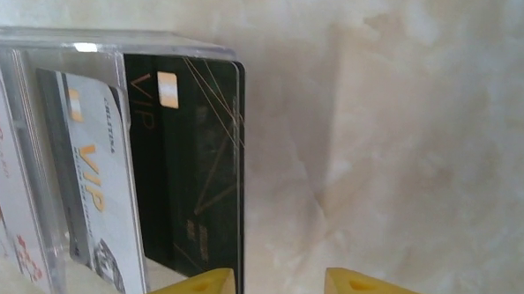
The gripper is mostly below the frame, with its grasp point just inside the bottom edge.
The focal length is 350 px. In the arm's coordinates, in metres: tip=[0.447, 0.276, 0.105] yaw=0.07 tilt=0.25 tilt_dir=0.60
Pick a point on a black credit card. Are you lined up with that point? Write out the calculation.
Black credit card: at (194, 176)
Spot straight below the gripper: (239, 165)
Gap right in the picture: about -0.021 m
Gap up in the picture: about 0.018 m (measured parallel to the ground, though from here the point appears below the landing spot)
Picture right, in the arm's axes = (cos(yaw), sin(yaw)) = (cos(0.07), sin(0.07)) = (0.998, 0.070)
Picture up, in the arm's axes = (-sin(yaw), cos(yaw)) = (-0.070, 0.998)
Move = gap right * picture right + gap up * picture up = -0.021 * (0.998, 0.070) + 0.018 * (-0.070, 0.998) = (-0.022, 0.016) m
Target = tip + move = (0.447, 0.276) + (-0.022, 0.016) = (0.425, 0.292) m
Length of the move = sqrt((-0.022)^2 + 0.016^2) = 0.027 m
Lined up (within 0.02 m)? 0.027 >= 0.02, so no
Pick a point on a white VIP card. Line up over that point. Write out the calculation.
White VIP card: at (97, 176)
Spot straight below the gripper: (239, 165)
Gap right in the picture: about -0.055 m
Gap up in the picture: about 0.016 m (measured parallel to the ground, though from here the point appears below the landing spot)
Picture right, in the arm's axes = (cos(yaw), sin(yaw)) = (cos(0.07), sin(0.07)) = (0.998, 0.070)
Picture up, in the arm's axes = (-sin(yaw), cos(yaw)) = (-0.070, 0.998)
Move = gap right * picture right + gap up * picture up = -0.055 * (0.998, 0.070) + 0.016 * (-0.070, 0.998) = (-0.056, 0.012) m
Target = tip + move = (0.447, 0.276) + (-0.056, 0.012) = (0.391, 0.288) m
Length of the move = sqrt((-0.056)^2 + 0.012^2) = 0.057 m
Lined up to begin with (within 0.02 m)? 0.057 >= 0.02, so no
